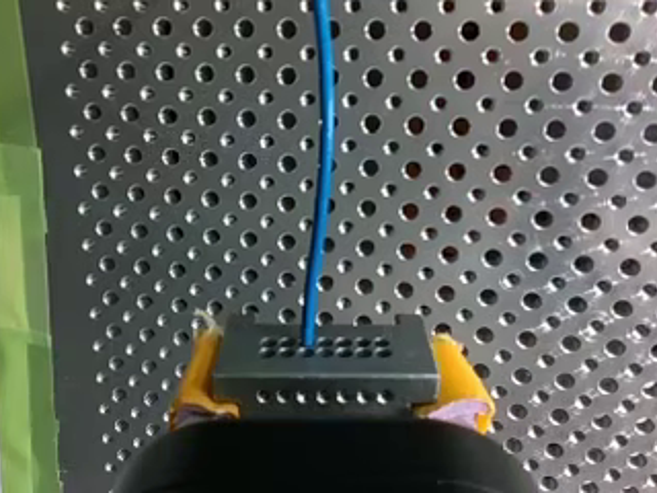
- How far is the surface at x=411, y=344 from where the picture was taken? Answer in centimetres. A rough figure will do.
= 11
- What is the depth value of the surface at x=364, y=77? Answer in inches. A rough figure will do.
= 11
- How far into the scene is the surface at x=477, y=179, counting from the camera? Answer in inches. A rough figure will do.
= 11
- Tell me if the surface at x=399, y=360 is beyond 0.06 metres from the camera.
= Yes
